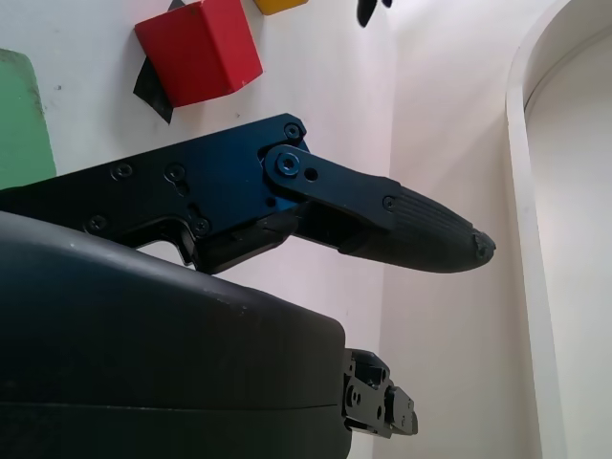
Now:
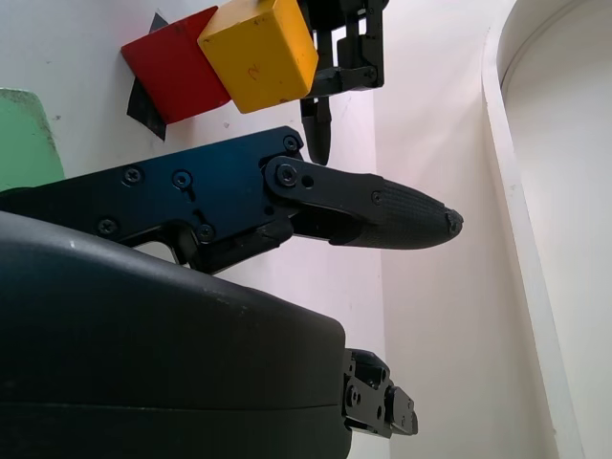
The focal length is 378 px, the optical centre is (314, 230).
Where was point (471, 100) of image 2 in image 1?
[494, 118]
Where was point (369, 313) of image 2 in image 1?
[366, 321]
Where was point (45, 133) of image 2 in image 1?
[32, 97]
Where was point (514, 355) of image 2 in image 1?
[510, 381]
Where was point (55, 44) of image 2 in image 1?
[66, 14]
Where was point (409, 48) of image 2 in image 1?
[436, 60]
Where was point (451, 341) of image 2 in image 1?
[447, 360]
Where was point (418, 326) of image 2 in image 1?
[415, 341]
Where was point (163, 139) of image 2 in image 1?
[168, 122]
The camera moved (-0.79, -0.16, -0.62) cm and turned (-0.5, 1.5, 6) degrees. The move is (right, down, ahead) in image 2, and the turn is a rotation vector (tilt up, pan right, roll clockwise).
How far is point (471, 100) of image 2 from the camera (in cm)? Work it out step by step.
Same point in image 1: (494, 118)
Lens distortion: small
Without the rotation = (494, 118) rotated by (0.5, -1.5, -6) degrees = (470, 98)
Shift in y = 98 − 100 = -2 px, too small to triangulate
Estimated depth ≈ 93.3 cm
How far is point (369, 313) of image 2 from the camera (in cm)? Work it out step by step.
Same point in image 1: (366, 321)
Lens distortion: small
Without the rotation = (366, 321) rotated by (0.5, -1.5, -6) degrees = (365, 312)
Shift in x = 365 − 369 = -4 px, too small to triangulate
Estimated depth ≈ 60.2 cm
